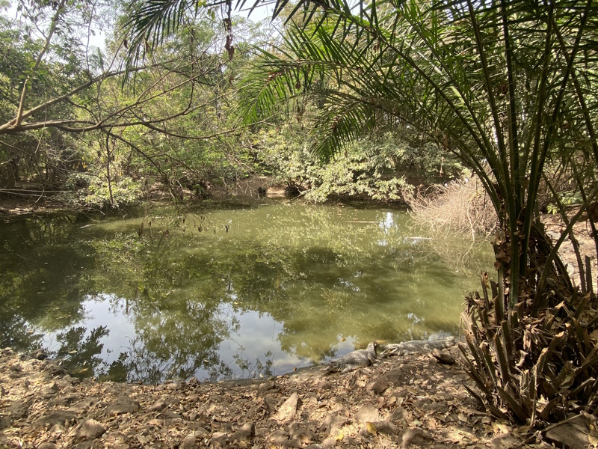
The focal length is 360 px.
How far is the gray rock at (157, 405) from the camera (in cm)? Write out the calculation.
Edges: (147, 412), (165, 399)
Physical size ~ 17.1 cm
Size in pixels = sqrt((165 - 147)**2 + (412 - 399)**2) = 22 px
Depth = focal length * physical size / size in pixels = 360 * 17.1 / 22 = 279.8 cm
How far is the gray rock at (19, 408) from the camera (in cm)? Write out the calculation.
Edges: (6, 409), (28, 409)
Physical size ~ 16.5 cm
Size in pixels = 28 - 6 = 22 px
Depth = focal length * physical size / size in pixels = 360 * 16.5 / 22 = 270.0 cm
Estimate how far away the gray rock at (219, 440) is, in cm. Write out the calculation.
Edges: (209, 439), (227, 439)
Physical size ~ 11.0 cm
Size in pixels = 227 - 209 = 18 px
Depth = focal length * physical size / size in pixels = 360 * 11.0 / 18 = 220.0 cm
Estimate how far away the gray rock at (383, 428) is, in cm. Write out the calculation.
Edges: (368, 423), (396, 426)
Physical size ~ 15.9 cm
Size in pixels = sqrt((396 - 368)**2 + (426 - 423)**2) = 28 px
Depth = focal length * physical size / size in pixels = 360 * 15.9 / 28 = 204.4 cm
